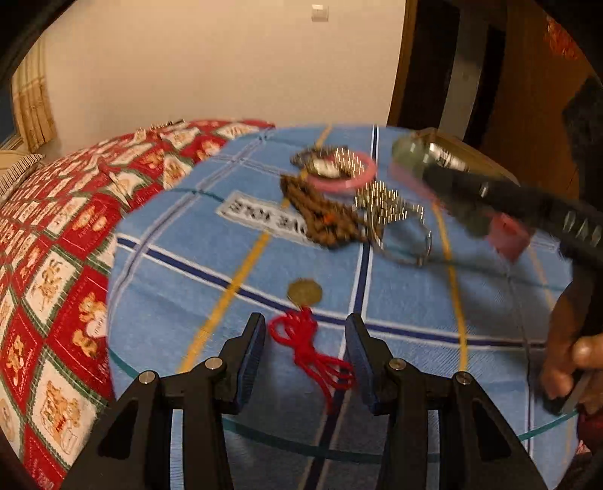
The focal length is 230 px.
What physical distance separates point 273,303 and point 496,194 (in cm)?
13.5

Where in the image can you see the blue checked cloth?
(188, 264)

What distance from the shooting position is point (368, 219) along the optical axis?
0.610 ft

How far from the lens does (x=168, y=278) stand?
0.13 metres

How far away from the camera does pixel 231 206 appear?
0.19m

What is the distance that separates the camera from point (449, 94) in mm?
1859

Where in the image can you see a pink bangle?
(347, 181)

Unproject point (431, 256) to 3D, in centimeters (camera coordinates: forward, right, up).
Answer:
(17.8, 10.9, 0.3)

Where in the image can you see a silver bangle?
(410, 241)

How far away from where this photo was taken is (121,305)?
118 mm

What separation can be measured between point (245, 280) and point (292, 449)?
10.4 cm

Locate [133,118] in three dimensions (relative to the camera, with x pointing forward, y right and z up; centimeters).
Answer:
(111.4, -125.5, 104.4)

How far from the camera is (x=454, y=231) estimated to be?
0.20 metres

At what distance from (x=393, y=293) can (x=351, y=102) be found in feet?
4.26

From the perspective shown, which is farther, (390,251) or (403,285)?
(390,251)

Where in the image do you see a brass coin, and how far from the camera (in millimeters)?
(304, 292), 144 millimeters

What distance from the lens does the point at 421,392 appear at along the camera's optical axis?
2.36 inches

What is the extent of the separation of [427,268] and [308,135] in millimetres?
255

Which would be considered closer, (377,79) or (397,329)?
(397,329)

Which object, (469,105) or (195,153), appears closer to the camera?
(195,153)

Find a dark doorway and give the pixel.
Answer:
(431, 69)

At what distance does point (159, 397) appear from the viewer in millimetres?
59

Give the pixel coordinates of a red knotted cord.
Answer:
(312,350)
